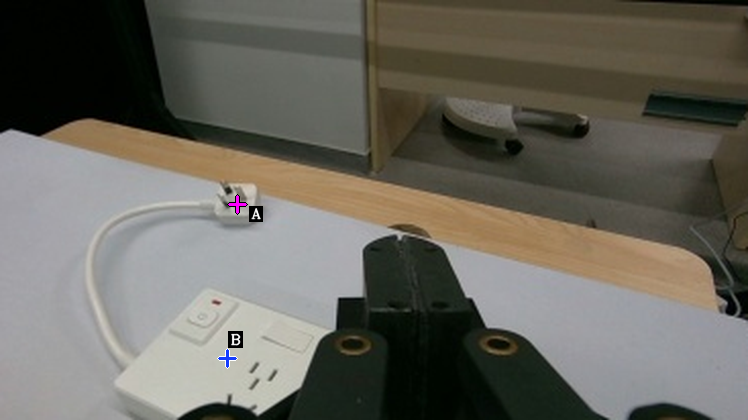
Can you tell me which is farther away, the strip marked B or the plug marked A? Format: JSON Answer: {"estimate": "plug"}
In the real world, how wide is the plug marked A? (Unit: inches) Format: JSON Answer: {"estimate_in": 1.6}
